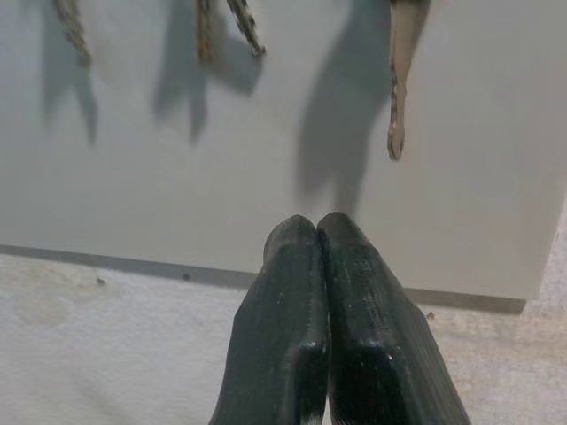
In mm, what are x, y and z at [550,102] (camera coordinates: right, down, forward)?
(87, -35, 117)

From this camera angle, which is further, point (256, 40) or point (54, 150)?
point (54, 150)

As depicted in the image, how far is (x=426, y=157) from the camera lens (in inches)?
5.20

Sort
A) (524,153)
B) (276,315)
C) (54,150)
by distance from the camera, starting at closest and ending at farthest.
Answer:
(276,315), (524,153), (54,150)

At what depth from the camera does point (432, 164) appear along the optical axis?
0.435ft

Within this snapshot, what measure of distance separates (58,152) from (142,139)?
0.157 ft

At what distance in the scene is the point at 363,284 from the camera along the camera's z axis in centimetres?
6.6

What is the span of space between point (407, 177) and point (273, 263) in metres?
0.084

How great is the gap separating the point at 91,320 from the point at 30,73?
0.142 meters

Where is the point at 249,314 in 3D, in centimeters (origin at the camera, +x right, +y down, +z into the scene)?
(-0.6, 1.9, 6.4)

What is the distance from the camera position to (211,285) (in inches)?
7.29

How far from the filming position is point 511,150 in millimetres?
125

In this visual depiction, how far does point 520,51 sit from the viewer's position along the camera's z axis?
11.4 cm

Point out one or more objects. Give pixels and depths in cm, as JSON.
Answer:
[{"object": "hanging key", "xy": [399, 80], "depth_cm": 12.5}]

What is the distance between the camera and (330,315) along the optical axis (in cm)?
6.5

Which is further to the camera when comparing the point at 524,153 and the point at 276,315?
the point at 524,153

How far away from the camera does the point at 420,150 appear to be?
0.132 m
